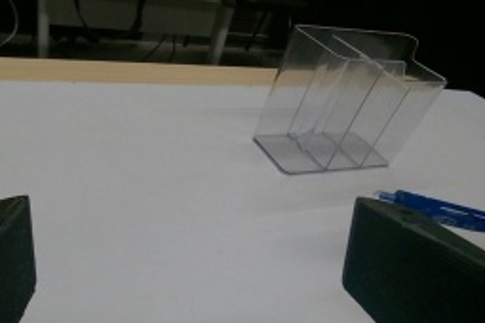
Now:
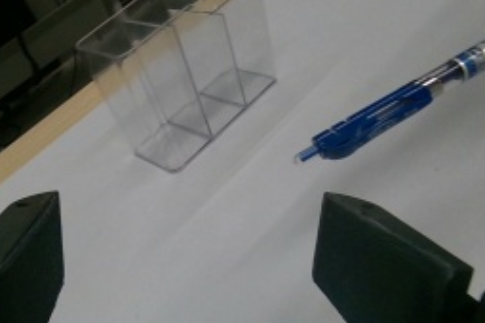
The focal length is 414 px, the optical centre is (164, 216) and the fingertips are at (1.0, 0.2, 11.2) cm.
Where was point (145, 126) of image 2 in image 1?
[277, 126]
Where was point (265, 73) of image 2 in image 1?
[383, 155]
